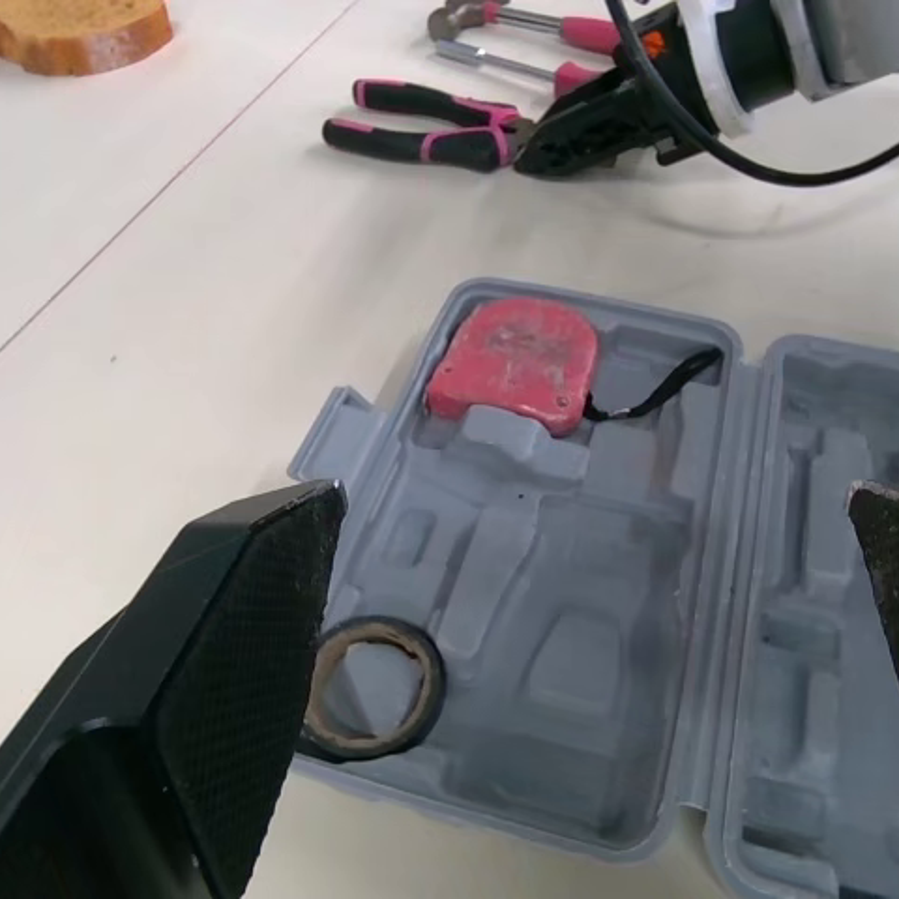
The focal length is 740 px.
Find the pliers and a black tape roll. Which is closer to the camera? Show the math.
Pliers: at (489, 135), depth: about 37.1 cm
Black tape roll: at (336, 744), depth: about 20.5 cm
Depths: 20.5 < 37.1
Answer: black tape roll
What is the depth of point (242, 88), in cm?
45.7
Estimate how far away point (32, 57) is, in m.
0.45
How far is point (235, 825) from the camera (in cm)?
6.8
